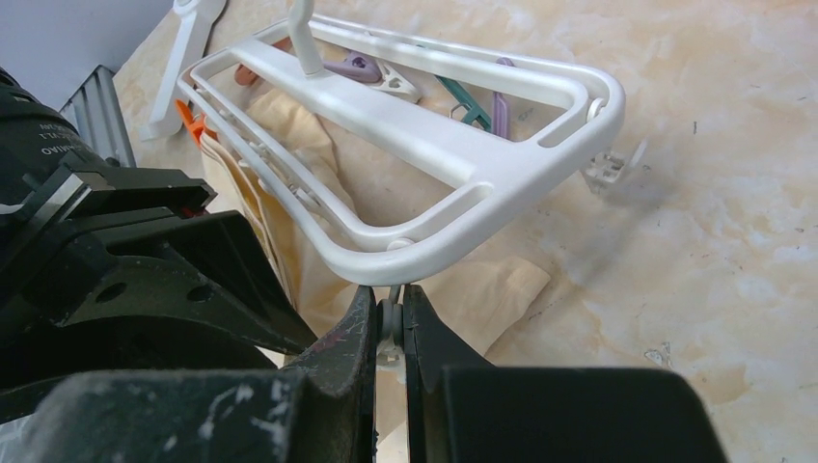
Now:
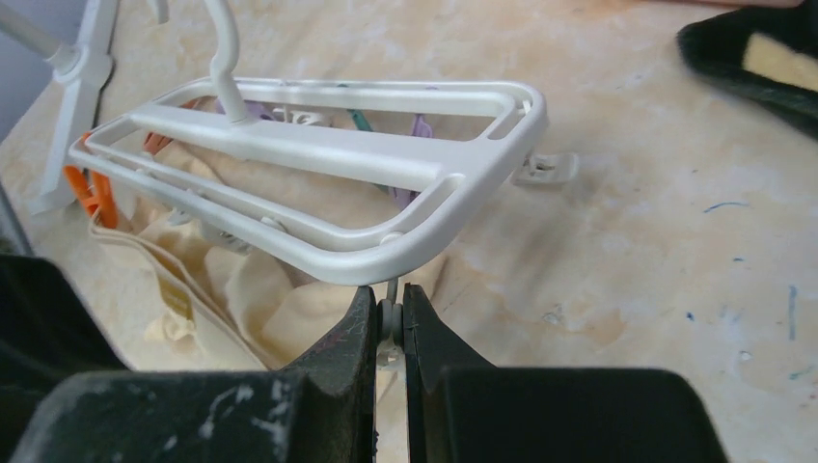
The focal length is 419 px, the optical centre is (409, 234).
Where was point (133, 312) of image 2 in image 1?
hidden
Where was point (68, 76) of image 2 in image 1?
[185, 7]
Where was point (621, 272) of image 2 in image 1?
[756, 324]
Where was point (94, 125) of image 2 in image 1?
[203, 55]
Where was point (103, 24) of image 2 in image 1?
out of view
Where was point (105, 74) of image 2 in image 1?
[219, 8]
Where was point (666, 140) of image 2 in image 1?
out of view
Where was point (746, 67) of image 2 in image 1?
out of view
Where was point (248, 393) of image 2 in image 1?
on the gripper
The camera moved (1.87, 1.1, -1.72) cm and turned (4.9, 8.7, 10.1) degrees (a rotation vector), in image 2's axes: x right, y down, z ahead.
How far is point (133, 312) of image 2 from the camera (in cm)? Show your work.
In image 1: hidden, so can't triangulate
Estimated depth ≈ 34.3 cm
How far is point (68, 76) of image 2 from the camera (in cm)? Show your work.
In image 1: (185, 7)
Lens distortion: small
With the camera's turn undone = (185, 7) rotated by (-4.9, -8.7, -10.1) degrees = (69, 81)
Parallax in y = 81 - 76 = 5 px, too small to triangulate
Estimated depth ≈ 45.4 cm
